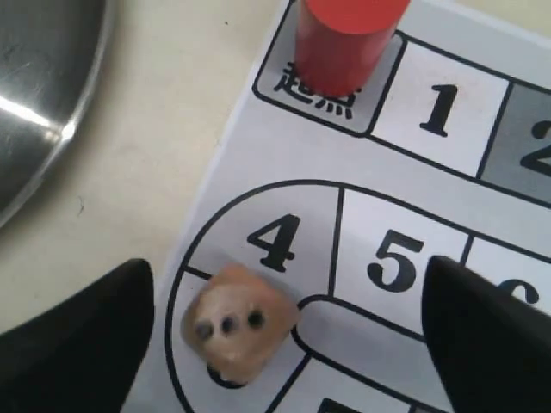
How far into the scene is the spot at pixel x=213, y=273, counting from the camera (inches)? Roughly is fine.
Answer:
7
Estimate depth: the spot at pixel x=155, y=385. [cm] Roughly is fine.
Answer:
16
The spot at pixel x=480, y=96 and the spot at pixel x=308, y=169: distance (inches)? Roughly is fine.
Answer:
3
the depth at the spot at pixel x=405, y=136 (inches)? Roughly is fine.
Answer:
7
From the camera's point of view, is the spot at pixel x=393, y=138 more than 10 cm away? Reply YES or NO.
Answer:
YES
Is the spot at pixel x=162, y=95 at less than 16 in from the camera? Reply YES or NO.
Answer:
YES
